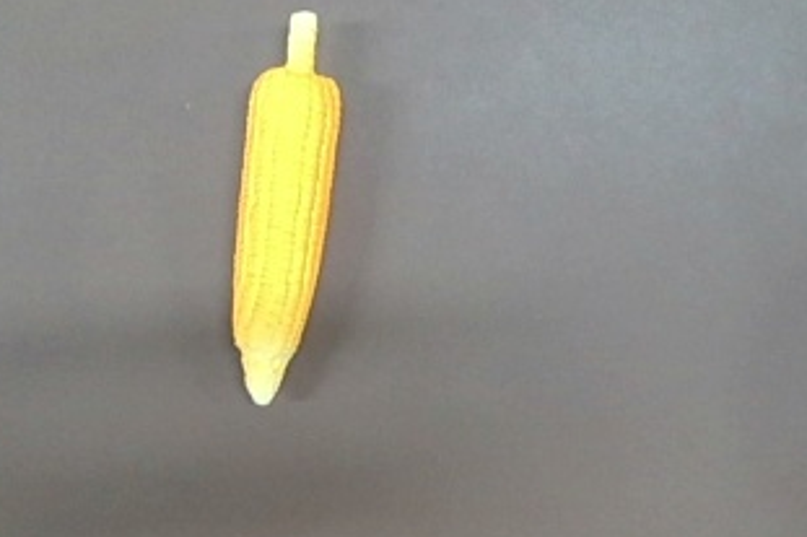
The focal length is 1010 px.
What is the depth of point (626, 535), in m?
0.588
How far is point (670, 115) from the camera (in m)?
0.542
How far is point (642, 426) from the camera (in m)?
0.575
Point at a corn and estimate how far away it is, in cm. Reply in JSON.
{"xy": [291, 102], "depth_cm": 51.6}
